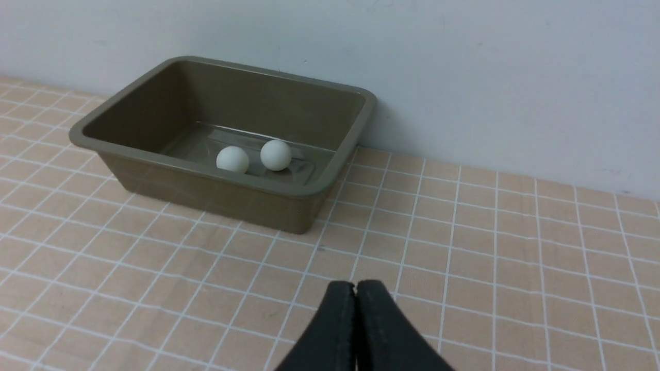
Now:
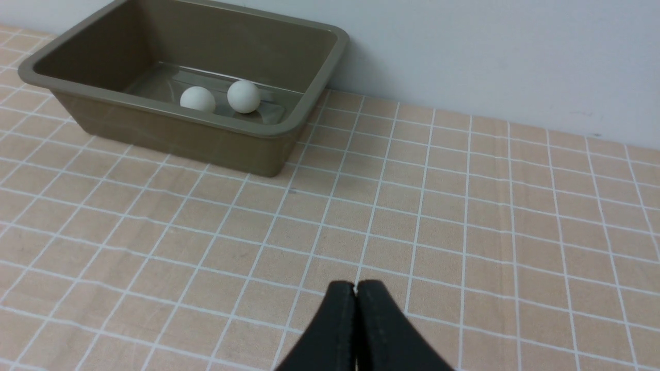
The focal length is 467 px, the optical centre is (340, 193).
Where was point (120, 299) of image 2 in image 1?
[153, 359]
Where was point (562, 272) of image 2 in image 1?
[596, 336]
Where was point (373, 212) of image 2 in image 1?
[400, 270]
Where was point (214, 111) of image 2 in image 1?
[248, 170]
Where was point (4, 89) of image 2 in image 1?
[53, 148]
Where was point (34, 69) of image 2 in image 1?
[83, 132]
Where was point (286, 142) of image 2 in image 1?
[316, 201]
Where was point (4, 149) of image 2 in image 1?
[49, 206]
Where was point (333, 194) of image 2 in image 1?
[361, 252]
